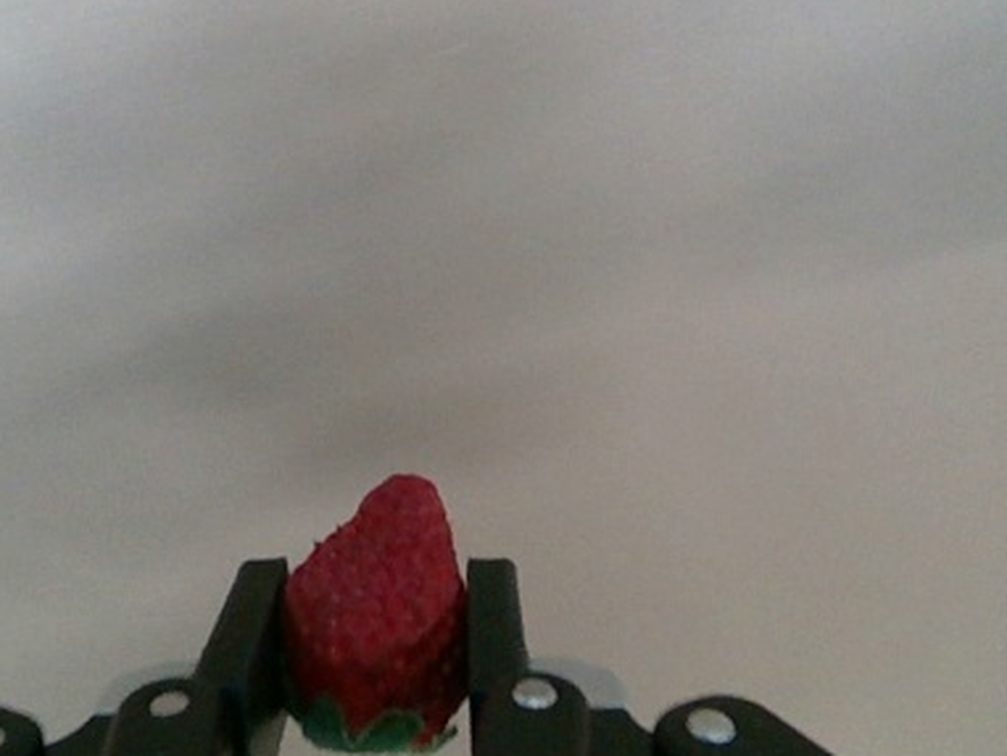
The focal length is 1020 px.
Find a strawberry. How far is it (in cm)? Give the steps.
Pixel: (375, 604)
Edges: (374, 488), (374, 749)
Size in pixels = 749 - 488 = 261 px
Real size ≈ 3.7 cm
Depth = focal length · real size / size in pixels = 1020 · 3.7 / 261 = 14.5 cm
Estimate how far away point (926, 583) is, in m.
0.30
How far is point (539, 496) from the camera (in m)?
0.30
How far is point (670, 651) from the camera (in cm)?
31.6
